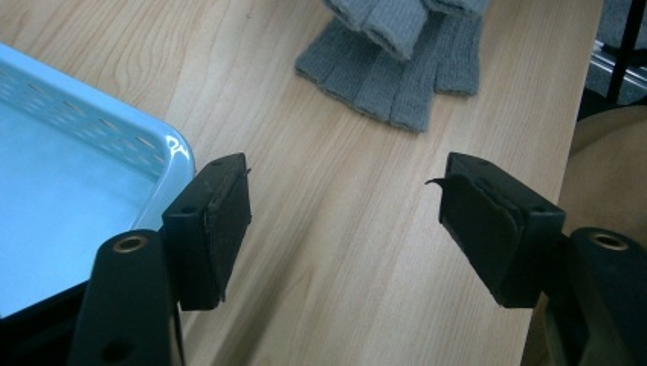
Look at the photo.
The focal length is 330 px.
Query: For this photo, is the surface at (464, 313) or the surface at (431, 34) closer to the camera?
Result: surface at (464, 313)
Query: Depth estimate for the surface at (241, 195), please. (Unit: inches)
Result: 3.8
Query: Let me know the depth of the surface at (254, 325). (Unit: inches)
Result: 6.7
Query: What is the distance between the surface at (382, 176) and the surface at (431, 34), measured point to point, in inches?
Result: 4.3
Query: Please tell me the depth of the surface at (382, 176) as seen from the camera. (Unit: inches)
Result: 7.9
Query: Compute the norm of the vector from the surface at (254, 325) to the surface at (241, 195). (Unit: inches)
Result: 4.1
